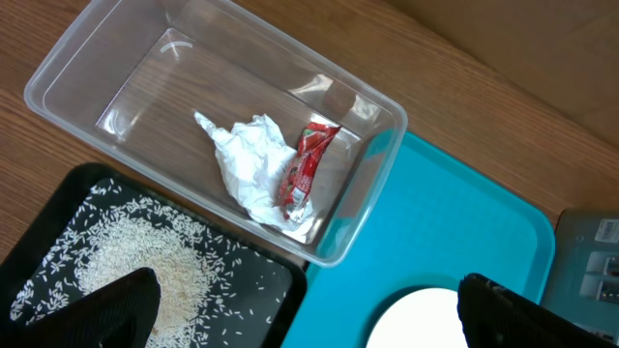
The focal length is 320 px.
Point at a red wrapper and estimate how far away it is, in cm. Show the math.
Position in the image: (319, 133)
Edges: (290, 162), (314, 173)
Apparent size = √((314 - 290)² + (173 - 162)²) = 26 px
Real size ≈ 3.0 cm
Depth = focal length × real size / apparent size = 320 × 3.0 / 26 = 36.9 cm
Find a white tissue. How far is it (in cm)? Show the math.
Position in the image: (254, 155)
Edges: (227, 187), (293, 157)
Apparent size = √((293 - 227)² + (187 - 157)²) = 72 px
Real size ≈ 8.3 cm
Depth = focal length × real size / apparent size = 320 × 8.3 / 72 = 36.9 cm
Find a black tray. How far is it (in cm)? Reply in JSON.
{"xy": [56, 217], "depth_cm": 32.6}
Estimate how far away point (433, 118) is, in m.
0.45
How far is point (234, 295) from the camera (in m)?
0.36
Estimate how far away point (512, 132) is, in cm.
47.7
